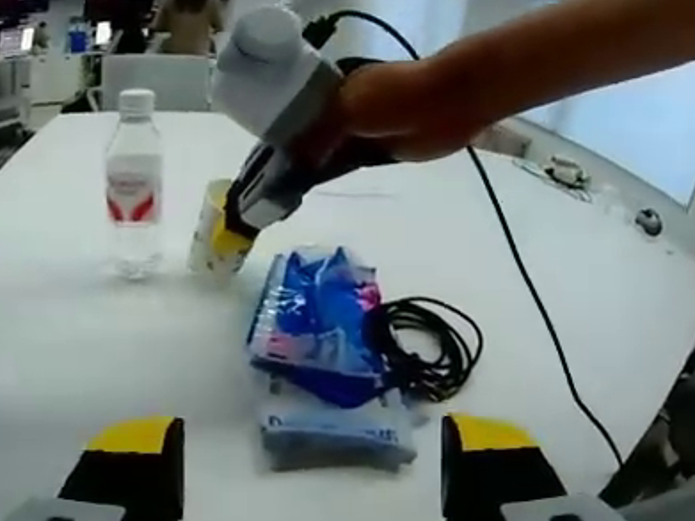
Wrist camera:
Q: Which of pixel (253, 463) or the blue packet at (317, 322) is the shorter distance from the camera? Answer in a sentence.
A: Comparing pixel (253, 463) with the blue packet at (317, 322), the nearer to the camera is pixel (253, 463).
Q: distance camera pixel (267, 443)
Report lengths in centimeters. A rough figure will do. Tell me briefly.
A: The z-distance from the camera to pixel (267, 443) is 20 cm.
Q: what is distance of pixel (20, 100) to the camera
Report lengths in centimeters. A rough figure will do. Answer in a sentence.
A: From the look of it, pixel (20, 100) is 174 cm from the camera.
Q: Quick one: depth of pixel (459, 27) (centimeters)? A rough figure will do. Tell me briefly.
A: The depth of pixel (459, 27) is 290 cm.
Q: Tell me the distance between the camera and pixel (68, 13). Report lengths in centimeters. A rough figure will do. Tell me briefly.
A: Looking through the camera, pixel (68, 13) is about 366 cm away.
Q: I want the one farther from the camera, pixel (423, 432) or pixel (246, 328). Answer in a sentence.
A: Of pixel (423, 432) and pixel (246, 328), the one farther from the camera is pixel (246, 328).
